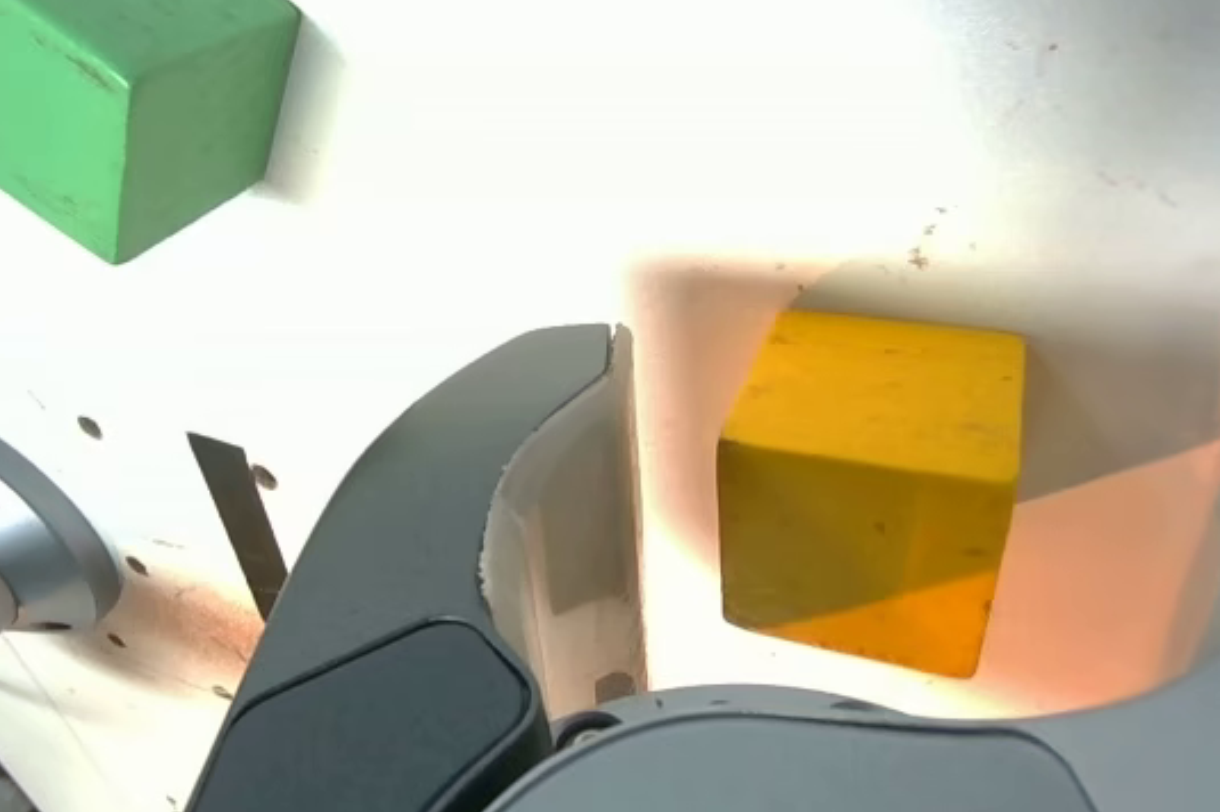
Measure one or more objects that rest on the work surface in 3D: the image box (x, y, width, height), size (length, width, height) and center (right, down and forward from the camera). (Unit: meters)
yellow wooden block: [718, 310, 306, 367]; [0.037, 0.031, 0.048]; [0.040, 0.008, 0.134] m

